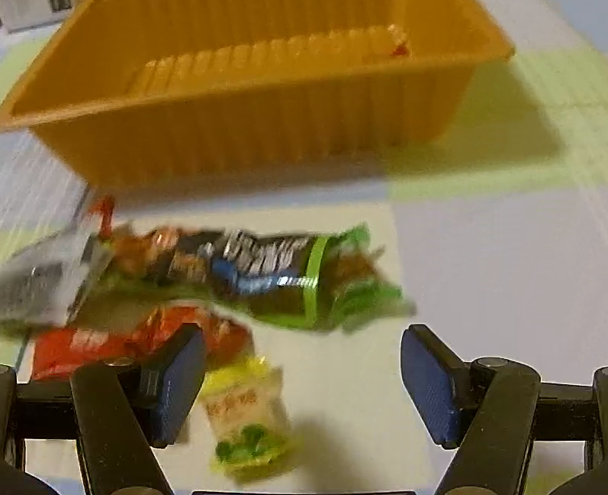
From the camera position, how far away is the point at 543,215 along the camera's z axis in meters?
0.258

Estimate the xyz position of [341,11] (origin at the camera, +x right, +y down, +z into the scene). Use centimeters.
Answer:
(2.9, -18.0, 41.3)

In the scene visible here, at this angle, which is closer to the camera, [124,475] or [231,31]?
[124,475]

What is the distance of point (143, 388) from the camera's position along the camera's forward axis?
9.5 cm

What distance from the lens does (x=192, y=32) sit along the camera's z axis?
1.379 feet

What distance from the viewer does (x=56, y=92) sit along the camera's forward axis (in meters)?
0.322

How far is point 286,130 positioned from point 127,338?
0.135 m

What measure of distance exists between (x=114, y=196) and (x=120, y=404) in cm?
25.0

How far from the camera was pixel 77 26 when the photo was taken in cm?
36.5

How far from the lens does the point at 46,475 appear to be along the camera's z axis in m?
0.191

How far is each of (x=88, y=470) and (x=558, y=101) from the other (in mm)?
340

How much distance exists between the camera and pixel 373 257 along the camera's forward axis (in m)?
0.256

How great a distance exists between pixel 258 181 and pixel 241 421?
14.8cm

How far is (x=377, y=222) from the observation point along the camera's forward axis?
10.70 inches

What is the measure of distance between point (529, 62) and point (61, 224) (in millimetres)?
322

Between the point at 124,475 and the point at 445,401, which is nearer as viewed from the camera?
the point at 124,475

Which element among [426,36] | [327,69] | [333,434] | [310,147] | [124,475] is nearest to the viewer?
[124,475]

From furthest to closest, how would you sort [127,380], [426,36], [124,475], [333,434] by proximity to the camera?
[426,36], [333,434], [127,380], [124,475]

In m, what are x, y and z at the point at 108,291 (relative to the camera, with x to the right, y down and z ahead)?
(-0.092, 0.022, 0.260)

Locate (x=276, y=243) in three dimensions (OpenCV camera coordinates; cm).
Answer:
(-1.2, -0.2, 24.6)

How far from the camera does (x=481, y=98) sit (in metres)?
0.336

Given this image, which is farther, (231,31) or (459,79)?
(231,31)

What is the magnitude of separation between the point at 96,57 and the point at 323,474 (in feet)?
1.083
